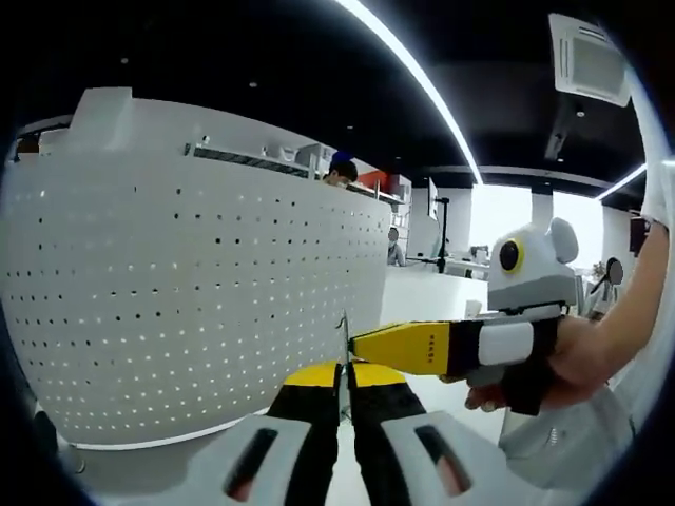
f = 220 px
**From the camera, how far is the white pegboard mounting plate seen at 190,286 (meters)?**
0.20 meters.

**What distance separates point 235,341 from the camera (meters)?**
0.25 meters.

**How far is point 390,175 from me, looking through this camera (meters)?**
4.81 meters.

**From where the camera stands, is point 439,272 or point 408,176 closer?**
Point 439,272.

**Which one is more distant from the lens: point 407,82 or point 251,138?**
Point 251,138.

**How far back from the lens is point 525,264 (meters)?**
0.12 meters.

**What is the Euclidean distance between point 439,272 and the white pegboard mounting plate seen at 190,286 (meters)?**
2.28 meters.

